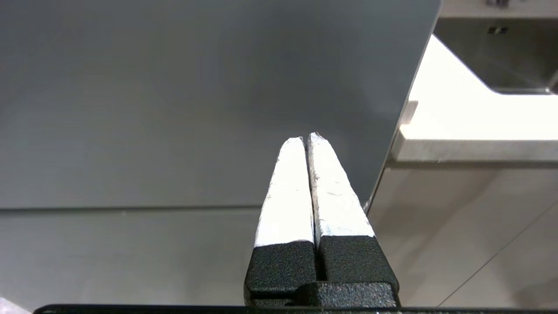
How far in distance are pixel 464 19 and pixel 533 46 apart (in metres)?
0.237

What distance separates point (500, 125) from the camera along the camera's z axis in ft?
1.257

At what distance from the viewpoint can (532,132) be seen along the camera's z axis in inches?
14.68

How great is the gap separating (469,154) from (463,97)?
10.7 cm

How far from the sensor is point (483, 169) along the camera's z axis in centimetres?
39.0

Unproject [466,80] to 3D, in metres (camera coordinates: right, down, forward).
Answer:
(0.301, -0.133, 0.461)

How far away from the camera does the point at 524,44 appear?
2.509 ft

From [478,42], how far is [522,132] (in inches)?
20.41

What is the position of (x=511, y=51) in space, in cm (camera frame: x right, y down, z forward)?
(63.3, -30.4, 77.6)

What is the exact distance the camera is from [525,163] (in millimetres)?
392

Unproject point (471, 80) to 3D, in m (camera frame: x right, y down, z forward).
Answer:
(0.308, -0.132, 0.459)

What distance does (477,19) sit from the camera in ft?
2.353

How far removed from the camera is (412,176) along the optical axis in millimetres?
377

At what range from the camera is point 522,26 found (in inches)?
28.78

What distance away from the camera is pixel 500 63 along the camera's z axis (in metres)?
0.802
